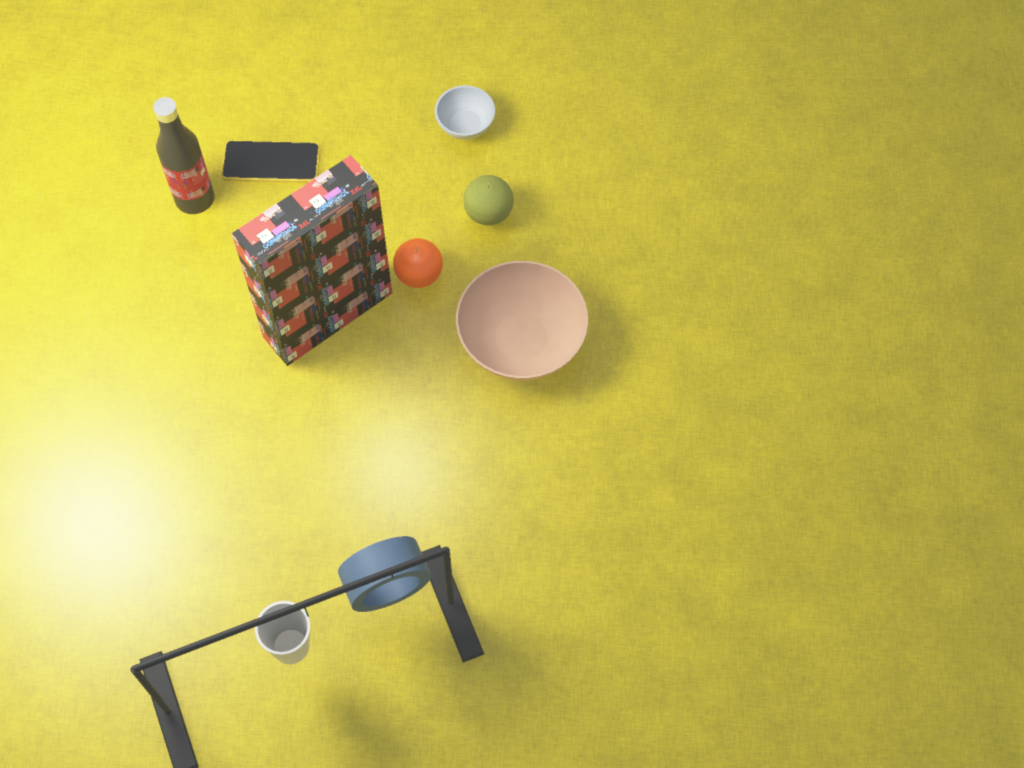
Tell me how far into the scene the bowl at (521,320) sits, measured from the camera. Reply in plain English.
Answer:
Depth: 2.26m.
Which one is closer to the lens, the spot at (901,39) or the spot at (889,639), in this image? Reply in plain English.
Answer:
The spot at (889,639) sits closer.
What's the distance from my viewpoint to the spot at (351,299)? Reply in plain English.
Answer:
About 2.21m.
Which of the two, the cup at (285,634) or the spot at (468,211), is further from the camera? Reply in plain English.
Answer:
My answer is the spot at (468,211).
